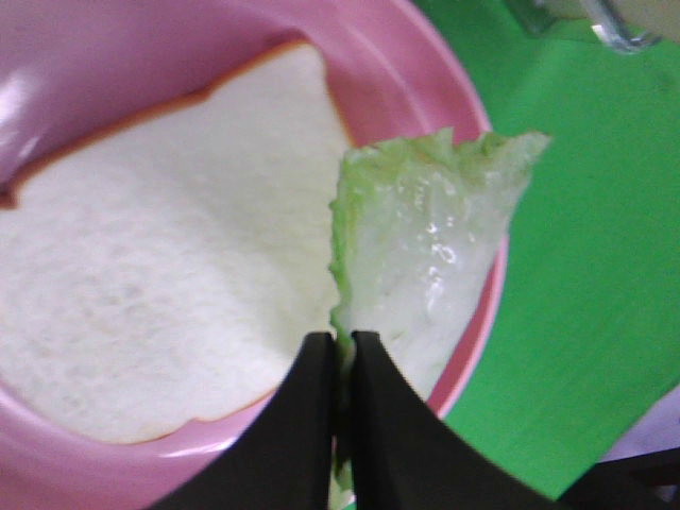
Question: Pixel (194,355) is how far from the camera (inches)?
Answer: 6.7 in.

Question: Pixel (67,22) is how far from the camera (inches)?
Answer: 5.7 in.

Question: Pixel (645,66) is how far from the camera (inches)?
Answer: 8.8 in.

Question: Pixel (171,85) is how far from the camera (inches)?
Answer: 6.3 in.

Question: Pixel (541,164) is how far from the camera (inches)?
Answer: 8.7 in.

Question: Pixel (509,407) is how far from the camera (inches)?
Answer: 9.9 in.

